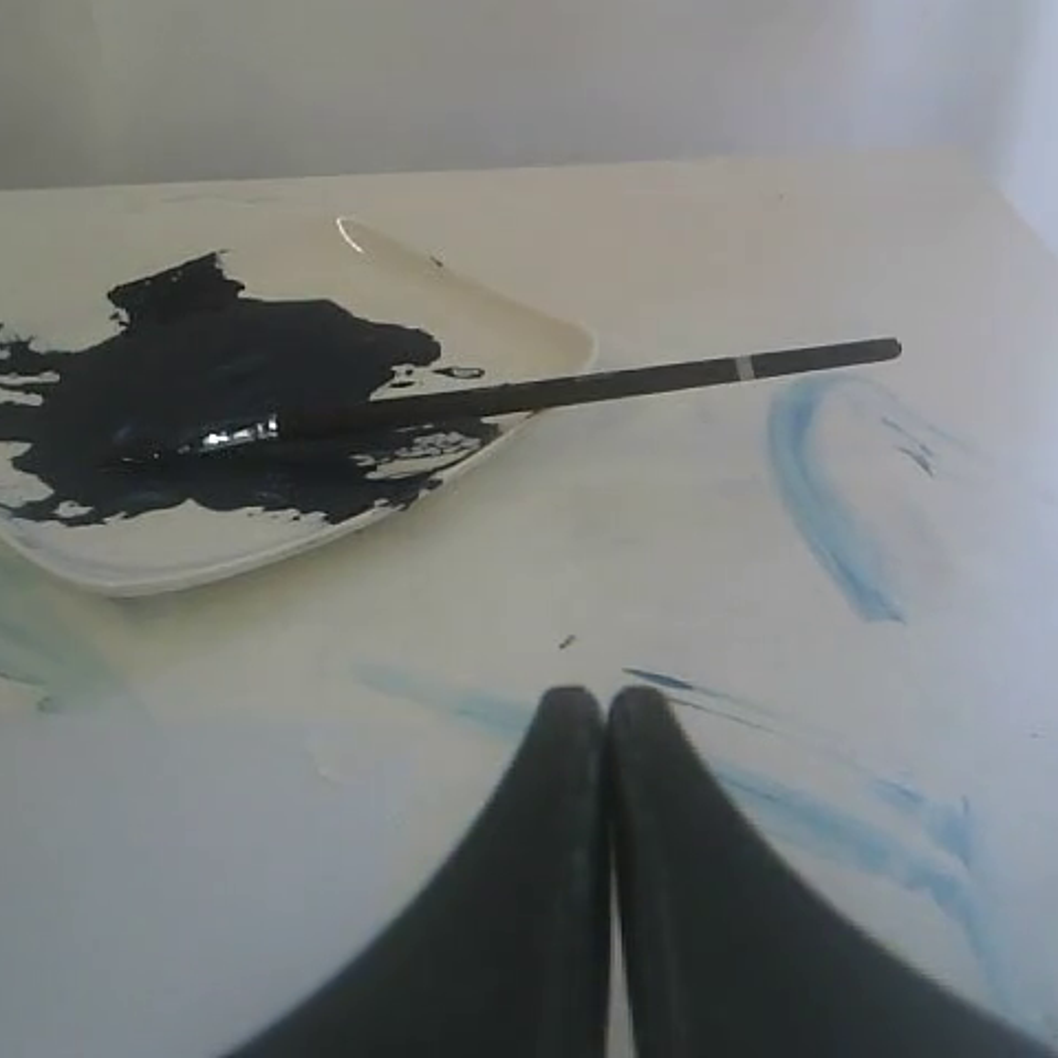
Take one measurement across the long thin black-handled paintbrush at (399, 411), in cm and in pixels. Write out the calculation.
Physical size ≈ 33.7 cm
Edge pixels: (114, 453), (893, 339)
Size in the image = sqrt((893 - 114)^2 + (453 - 339)^2) = 787 px
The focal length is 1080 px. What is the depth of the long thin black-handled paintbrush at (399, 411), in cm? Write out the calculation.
Depth = focal length * physical size / size in the image = 1080 * 33.7 / 787 = 46.2 cm
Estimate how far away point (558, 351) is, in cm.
47.4
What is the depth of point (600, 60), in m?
0.715
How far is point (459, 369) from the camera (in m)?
0.481
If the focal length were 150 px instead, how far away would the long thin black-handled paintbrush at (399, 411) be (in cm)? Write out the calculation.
Depth = focal length * physical size / size in the image = 150 * 33.7 / 787 = 6.4 cm
